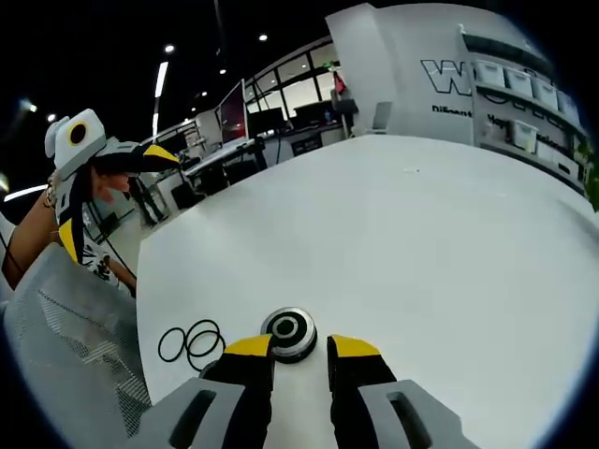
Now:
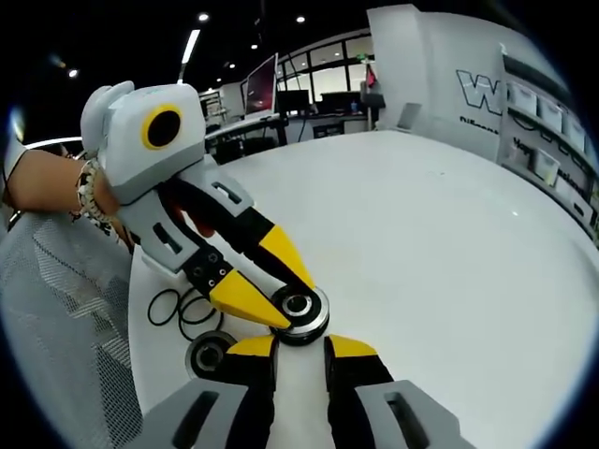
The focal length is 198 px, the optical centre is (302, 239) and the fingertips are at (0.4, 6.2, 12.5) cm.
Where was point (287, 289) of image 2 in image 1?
[276, 314]
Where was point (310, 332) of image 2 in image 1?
[300, 350]
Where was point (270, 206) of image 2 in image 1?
[258, 234]
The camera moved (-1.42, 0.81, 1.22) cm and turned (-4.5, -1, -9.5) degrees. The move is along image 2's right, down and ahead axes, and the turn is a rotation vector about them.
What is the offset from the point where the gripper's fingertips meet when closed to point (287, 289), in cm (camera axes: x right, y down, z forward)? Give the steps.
Same point in image 1: (276, 314)
Lens distortion: small
With the camera's turn undone = (276, 314) rotated by (4.5, 1, 9.5) degrees = (270, 292)
Parallax in x = 270 - 287 = -17 px
Pixels from centre = 270 - 302 = -32 px
Depth = (focal length * move right - pixels from centre * move ahead) / parallax = (198 * (-1.42) - (-32) * 1.22) / (-17) = (-281.16 - (-39.04)) / (-17) = -242.12 / (-17) = 14.2 cm
Right of the camera = (x - centre x) * depth / focal length = (287 - 302) * 14.2 / 198 = -1.1 cm
Down from the camera = (y - centre y) * depth / focal length = (289 - 239) * 14.2 / 198 = 3.6 cm
Offset = (right, down, depth) - fingertips = (-1.1, 3.6, 14.2) - (0.4, 6.2, 12.5) = (-1.5, -2.6, 1.7) cm
Between the fingers? no
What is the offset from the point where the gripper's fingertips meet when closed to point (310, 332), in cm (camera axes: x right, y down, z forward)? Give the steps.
Same point in image 1: (300, 350)
Lens distortion: too large to triangulate
Depth by eye: about 11.2 cm
Right of the camera: about 0.5 cm
Down from the camera: about 5.8 cm
Offset = (right, down, depth) - fingertips = (0.5, 5.8, 11.2) - (0.4, 6.2, 12.5) = (0.1, -0.4, -1.3) cm
Between the fingers? yes
